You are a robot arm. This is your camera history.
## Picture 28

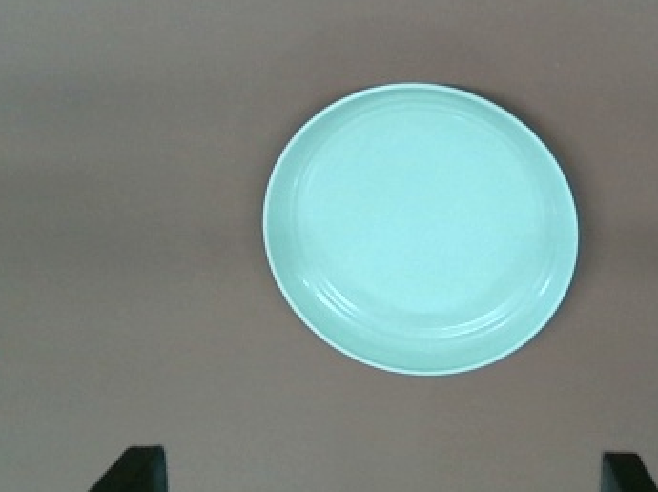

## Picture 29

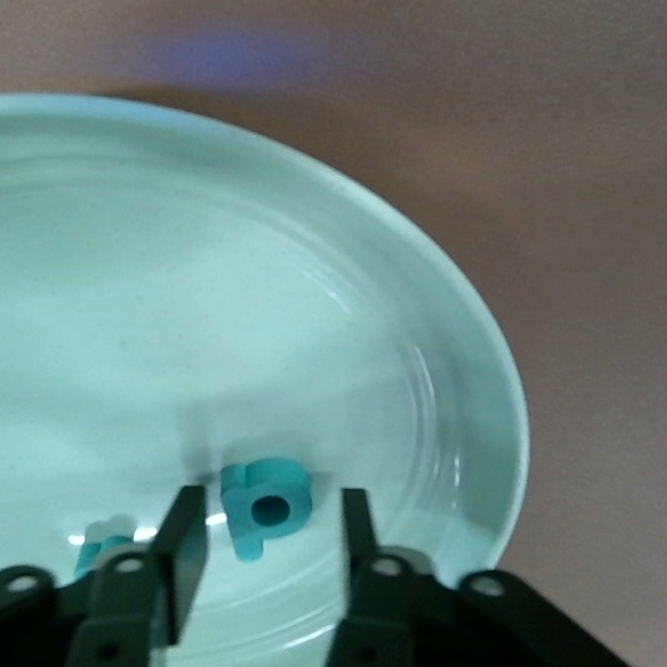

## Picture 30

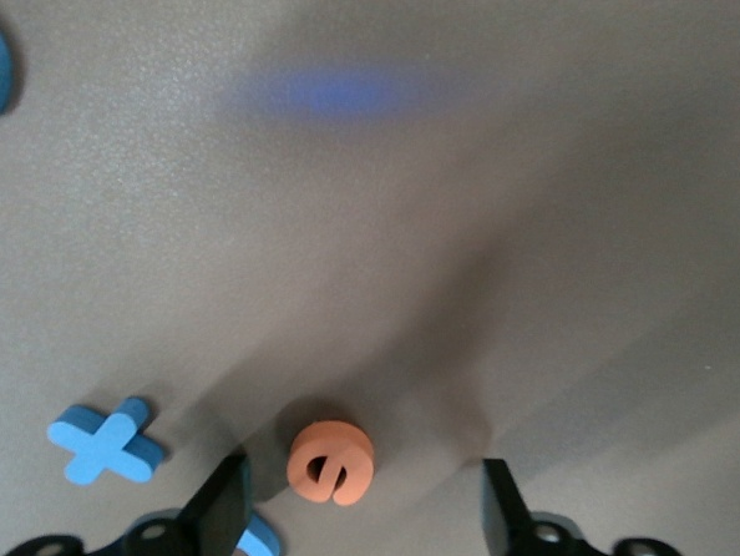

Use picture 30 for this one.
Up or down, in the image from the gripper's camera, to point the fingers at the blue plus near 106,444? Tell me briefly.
The answer is up.
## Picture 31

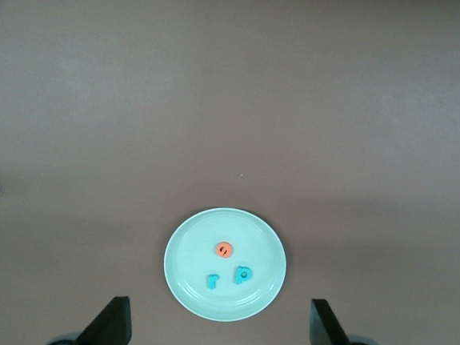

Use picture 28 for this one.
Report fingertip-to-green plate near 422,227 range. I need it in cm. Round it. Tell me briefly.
32 centimeters, roughly.
